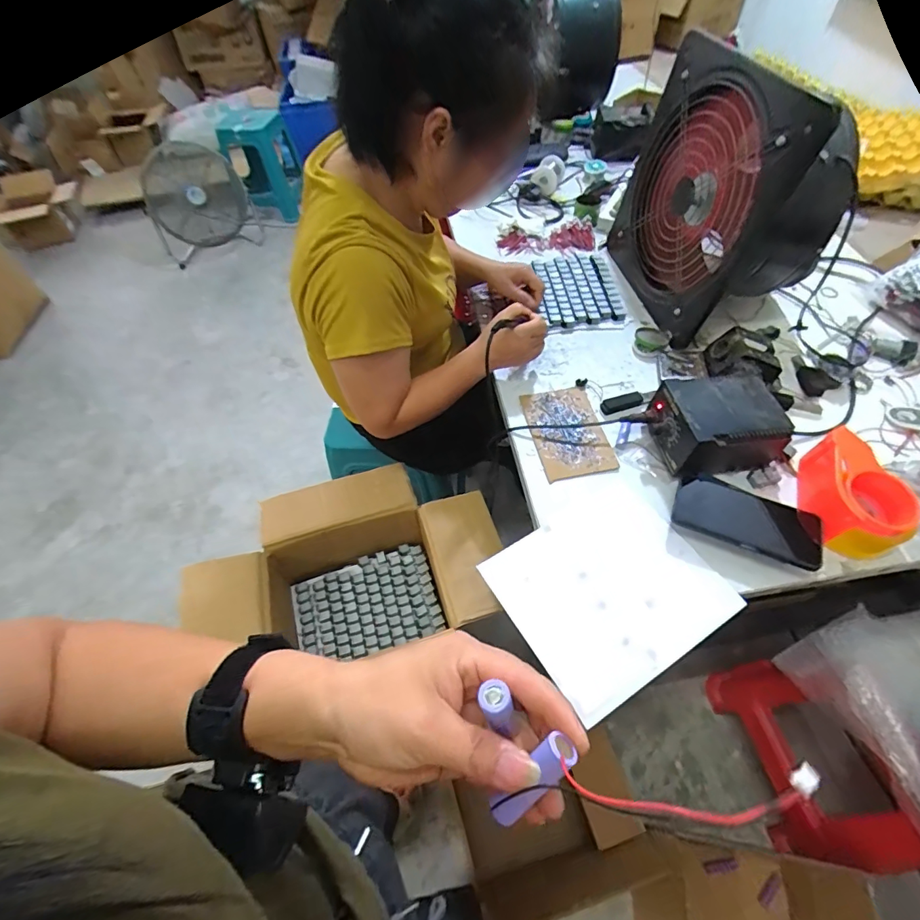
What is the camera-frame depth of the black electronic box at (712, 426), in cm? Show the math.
Opposite edges: (648, 426), (793, 426)
Actual size across the line of sight ≈ 20.3 cm
Size in pixels = 793 − 648 = 145 px
Focal length ≈ 460 px
Distance = focal length × actual size / size in pixels = 460 × 20.3 / 145 = 64.4 cm
